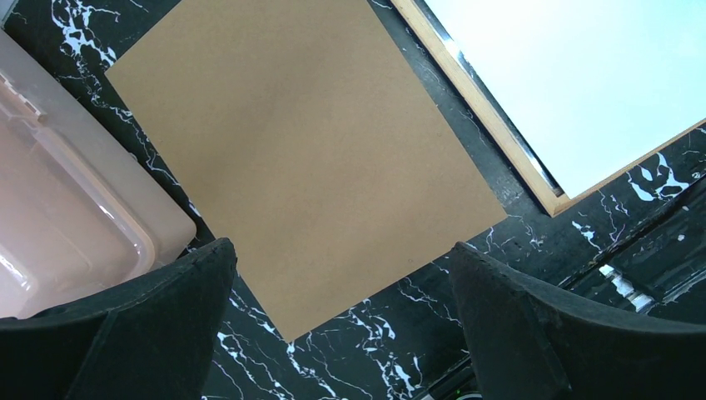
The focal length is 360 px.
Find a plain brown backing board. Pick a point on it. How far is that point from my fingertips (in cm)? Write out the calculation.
Where the fingertips would meet: pixel (340, 246), depth ≈ 14.9 cm
Plain brown backing board: pixel (273, 93), depth ≈ 40.7 cm
Forward = object depth − fingertip depth = 40.7 − 14.9 = 25.8 cm
Right of the fingertips ≈ -8.0 cm
Down from the fingertips ≈ -14.2 cm
Straight-line distance = √(forward² + right² + down²) = √(25.8² + (-8.0)² + (-14.2)²) = 30.5 cm
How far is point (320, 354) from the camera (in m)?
0.448
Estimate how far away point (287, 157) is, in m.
0.415
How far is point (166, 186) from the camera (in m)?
0.452
